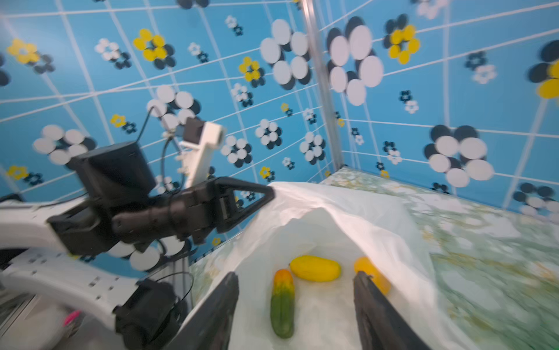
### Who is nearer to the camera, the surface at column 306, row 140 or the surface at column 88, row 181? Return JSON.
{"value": "surface at column 88, row 181"}

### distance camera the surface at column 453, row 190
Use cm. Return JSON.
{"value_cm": 58.1}

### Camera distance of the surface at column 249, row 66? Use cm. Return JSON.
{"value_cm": 67.8}

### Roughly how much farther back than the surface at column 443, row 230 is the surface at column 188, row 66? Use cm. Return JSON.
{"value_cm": 12.0}

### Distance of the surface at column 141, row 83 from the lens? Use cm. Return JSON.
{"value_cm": 53.9}

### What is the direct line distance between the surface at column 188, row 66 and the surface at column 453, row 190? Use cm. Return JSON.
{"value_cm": 86.4}

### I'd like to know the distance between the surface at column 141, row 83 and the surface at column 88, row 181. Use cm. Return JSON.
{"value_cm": 42.9}

